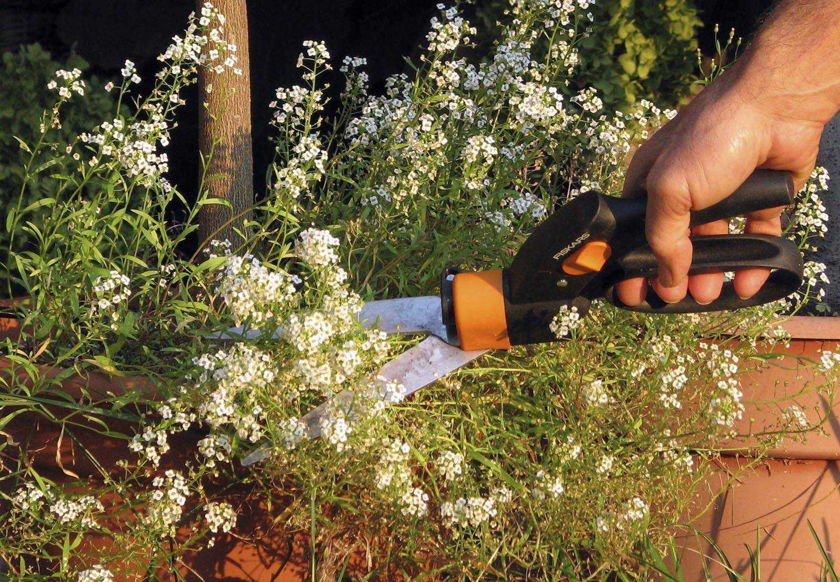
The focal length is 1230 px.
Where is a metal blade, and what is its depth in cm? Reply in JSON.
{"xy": [398, 371], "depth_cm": 72.0}
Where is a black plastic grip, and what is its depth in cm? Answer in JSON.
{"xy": [718, 261], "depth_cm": 69.0}
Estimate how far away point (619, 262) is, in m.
0.70
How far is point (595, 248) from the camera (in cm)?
68.1
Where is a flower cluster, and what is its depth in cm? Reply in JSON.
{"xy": [57, 506], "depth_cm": 67.7}
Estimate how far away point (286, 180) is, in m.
0.77
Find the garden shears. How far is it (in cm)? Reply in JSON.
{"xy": [570, 283], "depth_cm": 70.2}
